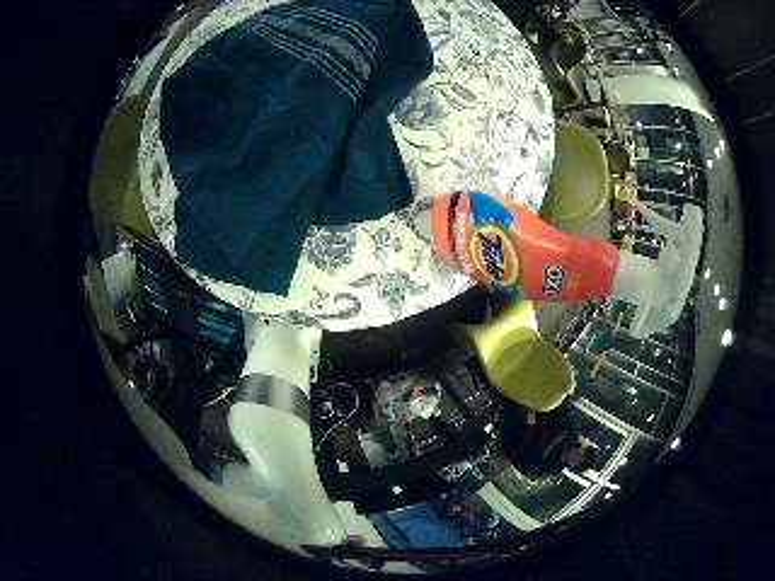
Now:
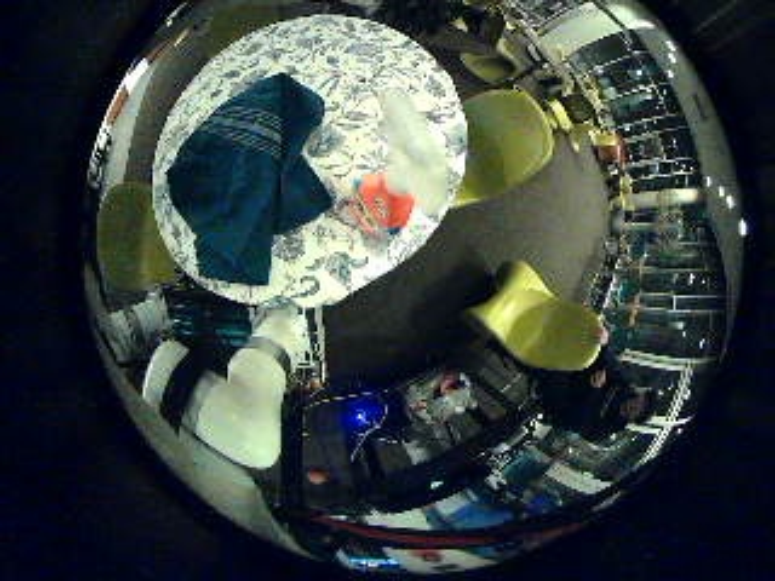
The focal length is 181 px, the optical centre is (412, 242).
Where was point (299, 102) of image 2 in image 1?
[409, 38]
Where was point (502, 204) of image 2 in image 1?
hidden
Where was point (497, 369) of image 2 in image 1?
[465, 380]
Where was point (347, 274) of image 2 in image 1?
[400, 300]
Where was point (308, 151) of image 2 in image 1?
[396, 112]
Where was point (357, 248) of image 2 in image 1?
[421, 270]
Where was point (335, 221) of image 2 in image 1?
[405, 227]
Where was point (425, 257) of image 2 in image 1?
hidden
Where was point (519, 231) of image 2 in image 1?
hidden
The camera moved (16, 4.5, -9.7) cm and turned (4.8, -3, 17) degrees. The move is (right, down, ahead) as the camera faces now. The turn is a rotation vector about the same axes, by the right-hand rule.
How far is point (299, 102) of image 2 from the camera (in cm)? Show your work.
In image 1: (409, 38)
Lens distortion: too large to triangulate
Depth by eye ~ 26.6 cm
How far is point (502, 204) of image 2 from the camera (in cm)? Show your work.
In image 1: hidden, so can't triangulate
Depth by eye ~ 163.5 cm
